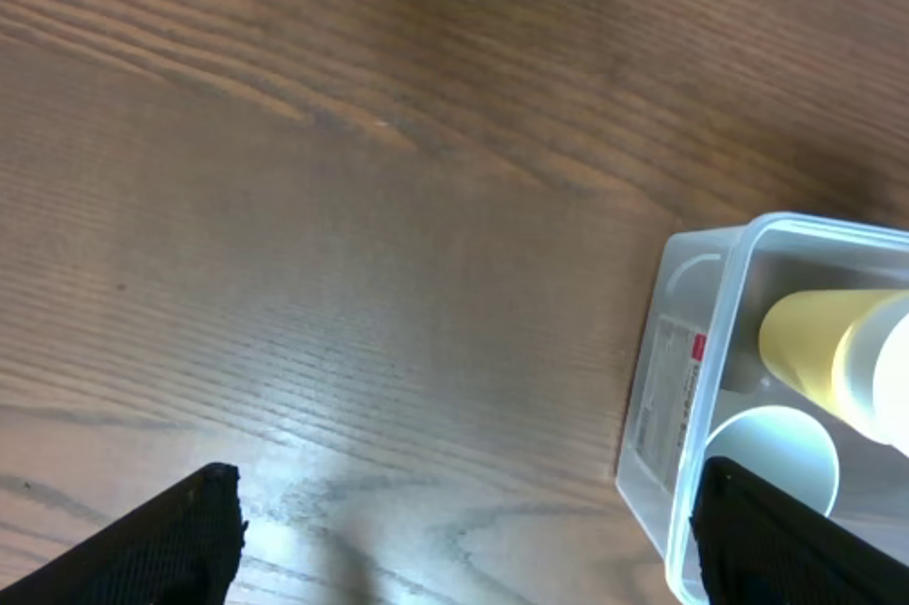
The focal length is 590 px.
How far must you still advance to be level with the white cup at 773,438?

The forward offset of the white cup at 773,438 from the gripper's fingertips along the tool axis is 15.2 cm.

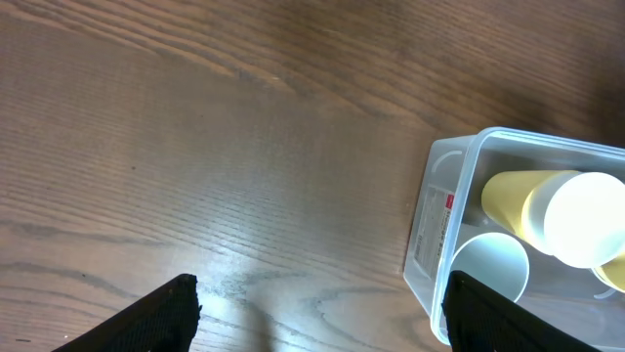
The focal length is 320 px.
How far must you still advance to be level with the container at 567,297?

The forward offset of the container at 567,297 from the gripper's fingertips along the tool axis is 21.1 cm.

